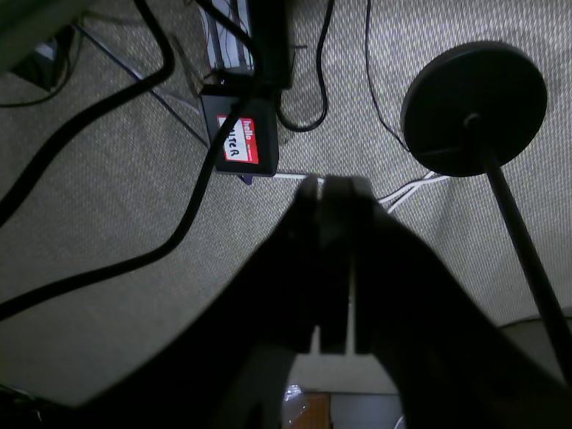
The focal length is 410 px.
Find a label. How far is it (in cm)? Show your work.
Pixel: (240, 152)
Edges: (240, 117), (240, 162)
Size in pixels = 162 - 117 = 45 px
Real size ~ 6.8 cm
Distance from the camera = focal length * real size / size in pixels = 410 * 6.8 / 45 = 62.0 cm
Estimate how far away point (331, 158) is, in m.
0.718
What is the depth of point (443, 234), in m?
0.863
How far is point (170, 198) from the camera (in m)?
0.805
